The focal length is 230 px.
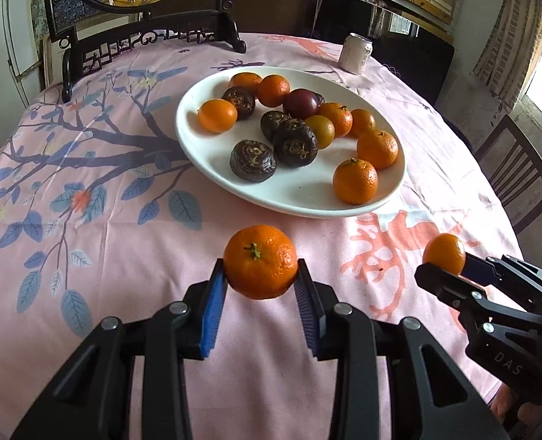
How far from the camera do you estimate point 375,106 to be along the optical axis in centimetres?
33.5

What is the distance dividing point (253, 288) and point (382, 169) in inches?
7.74

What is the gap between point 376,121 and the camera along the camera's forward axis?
0.262 metres

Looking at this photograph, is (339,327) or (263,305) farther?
(263,305)

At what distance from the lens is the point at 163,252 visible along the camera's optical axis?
161mm

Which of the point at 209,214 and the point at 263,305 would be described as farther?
the point at 209,214

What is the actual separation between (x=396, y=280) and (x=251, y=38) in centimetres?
60.4

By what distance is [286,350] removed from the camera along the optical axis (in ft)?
0.457

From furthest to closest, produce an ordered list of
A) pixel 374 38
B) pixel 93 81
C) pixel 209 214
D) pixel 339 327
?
pixel 374 38 > pixel 93 81 > pixel 209 214 > pixel 339 327

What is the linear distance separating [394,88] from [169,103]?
0.463m

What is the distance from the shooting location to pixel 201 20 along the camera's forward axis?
343mm

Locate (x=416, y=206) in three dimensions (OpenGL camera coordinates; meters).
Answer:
(0.163, 0.012, -0.226)

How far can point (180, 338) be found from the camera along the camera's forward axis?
67 millimetres

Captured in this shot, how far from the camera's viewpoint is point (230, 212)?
0.190m

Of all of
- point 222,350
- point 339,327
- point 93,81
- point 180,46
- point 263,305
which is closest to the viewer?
point 339,327

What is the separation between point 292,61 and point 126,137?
1.166 ft

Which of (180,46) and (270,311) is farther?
(180,46)

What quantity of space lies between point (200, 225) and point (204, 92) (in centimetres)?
16.5

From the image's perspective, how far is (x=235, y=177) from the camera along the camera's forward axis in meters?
0.193

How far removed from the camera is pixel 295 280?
113 millimetres

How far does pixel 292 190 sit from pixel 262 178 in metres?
0.029

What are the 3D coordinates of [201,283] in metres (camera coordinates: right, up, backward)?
(-0.030, -0.028, -0.099)

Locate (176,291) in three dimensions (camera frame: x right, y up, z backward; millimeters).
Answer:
(-65, -50, -148)
